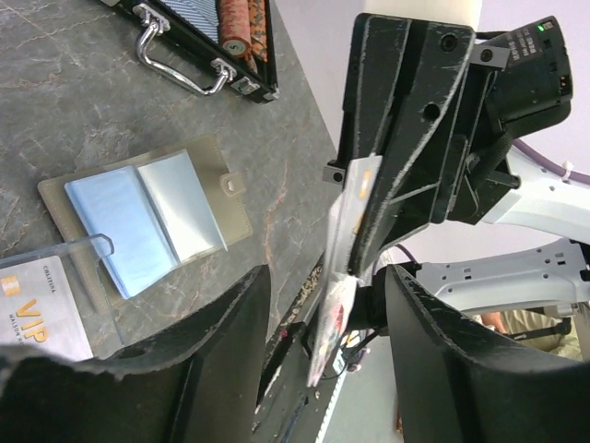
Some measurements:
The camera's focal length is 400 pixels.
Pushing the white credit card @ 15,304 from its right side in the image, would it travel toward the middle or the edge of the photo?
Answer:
the edge
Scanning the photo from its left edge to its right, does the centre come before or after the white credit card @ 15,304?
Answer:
after
